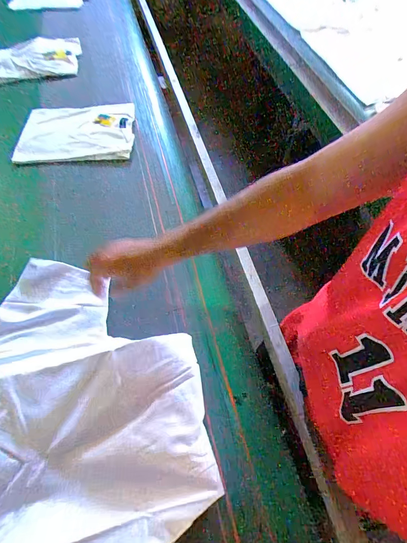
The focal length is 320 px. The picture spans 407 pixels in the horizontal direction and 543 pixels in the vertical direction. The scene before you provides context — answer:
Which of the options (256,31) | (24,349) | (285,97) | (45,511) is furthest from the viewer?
(285,97)

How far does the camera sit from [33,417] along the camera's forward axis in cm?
47.4

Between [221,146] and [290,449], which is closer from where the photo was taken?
[290,449]

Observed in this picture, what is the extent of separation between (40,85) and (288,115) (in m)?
0.86

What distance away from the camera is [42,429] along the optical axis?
47.0 centimetres

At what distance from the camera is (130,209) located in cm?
92.2

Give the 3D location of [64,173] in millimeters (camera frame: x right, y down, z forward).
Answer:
(-357, -253, 823)

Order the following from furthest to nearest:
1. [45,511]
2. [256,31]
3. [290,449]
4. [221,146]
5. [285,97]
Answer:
[221,146] > [285,97] > [256,31] > [290,449] > [45,511]

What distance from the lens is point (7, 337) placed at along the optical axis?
559mm

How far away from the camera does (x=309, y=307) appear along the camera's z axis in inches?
23.65

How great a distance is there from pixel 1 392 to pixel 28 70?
979 mm

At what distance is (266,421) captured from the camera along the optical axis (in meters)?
0.52

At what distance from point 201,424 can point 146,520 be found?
131 mm

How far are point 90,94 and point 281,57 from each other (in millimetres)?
650

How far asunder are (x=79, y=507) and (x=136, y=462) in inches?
3.54

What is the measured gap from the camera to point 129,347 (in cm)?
51.2

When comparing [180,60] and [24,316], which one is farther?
[180,60]

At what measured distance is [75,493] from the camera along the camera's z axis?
0.43m

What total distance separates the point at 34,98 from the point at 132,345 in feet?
3.22

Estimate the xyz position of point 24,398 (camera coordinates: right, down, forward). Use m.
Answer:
(-0.267, 0.189, 0.478)

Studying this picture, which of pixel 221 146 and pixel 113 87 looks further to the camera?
pixel 221 146

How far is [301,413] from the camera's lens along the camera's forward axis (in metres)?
0.52

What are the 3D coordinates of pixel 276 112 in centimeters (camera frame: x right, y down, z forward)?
(26.8, -58.6, 118.0)
